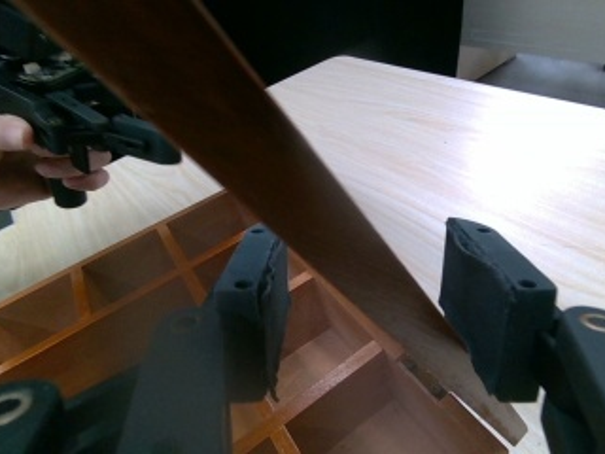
In this image, the depth of the spot at x=44, y=69 is roughly 0.28 m.
The depth of the spot at x=596, y=89 is 1.86 m.
From where the picture was taken, the spot at x=229, y=229 is about 0.33 m away.
In the real scene, the spot at x=369, y=120 and the spot at x=551, y=70 are separated by 2.17 m, point to point.
The camera is separated from the spot at x=346, y=29 by 1.07 m.
The camera sees the spot at x=551, y=70 at a depth of 2.10 m.
The estimated distance from the spot at x=585, y=25 to the spot at x=44, y=69 is 1.91 m.
Of the spot at x=369, y=120 and the spot at x=585, y=25, the one nearer the lens is the spot at x=369, y=120.
